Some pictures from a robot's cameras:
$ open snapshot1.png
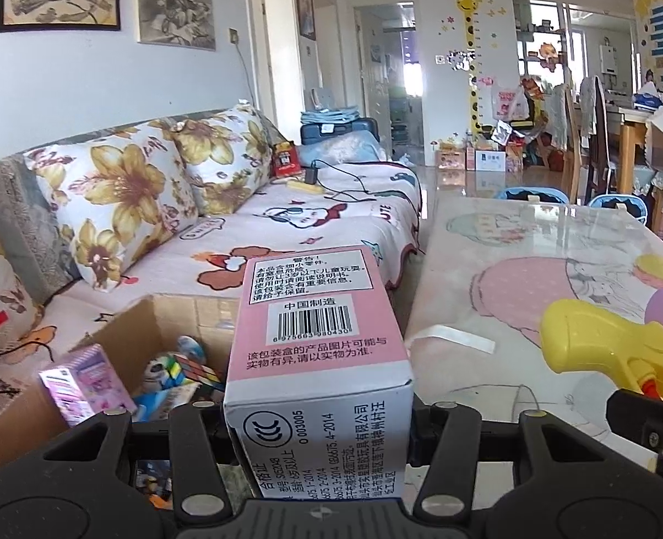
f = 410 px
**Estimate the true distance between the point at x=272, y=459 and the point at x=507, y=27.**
13.6 ft.

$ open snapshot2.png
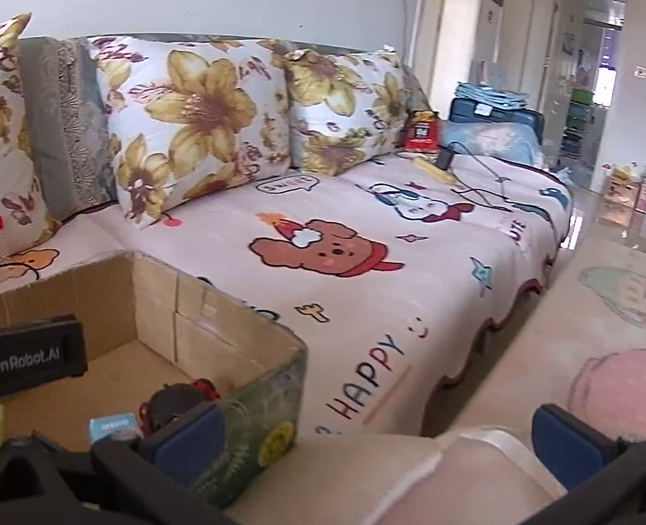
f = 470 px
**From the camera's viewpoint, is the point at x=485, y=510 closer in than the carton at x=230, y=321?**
Yes.

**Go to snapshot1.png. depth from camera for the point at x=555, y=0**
10.3 ft.

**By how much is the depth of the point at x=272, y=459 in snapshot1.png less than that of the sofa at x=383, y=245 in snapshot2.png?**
2.6 ft.

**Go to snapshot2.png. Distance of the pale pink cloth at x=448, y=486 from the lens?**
0.9 ft.

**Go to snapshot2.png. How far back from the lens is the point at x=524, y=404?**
1.2 ft.

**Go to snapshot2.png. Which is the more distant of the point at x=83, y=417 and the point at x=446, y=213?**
The point at x=446, y=213.

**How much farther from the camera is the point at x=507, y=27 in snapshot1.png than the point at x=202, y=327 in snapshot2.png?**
9.1 ft.

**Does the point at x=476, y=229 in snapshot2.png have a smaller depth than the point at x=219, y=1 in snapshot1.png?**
Yes.

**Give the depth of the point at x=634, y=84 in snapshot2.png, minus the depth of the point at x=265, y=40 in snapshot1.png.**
1.7 ft.

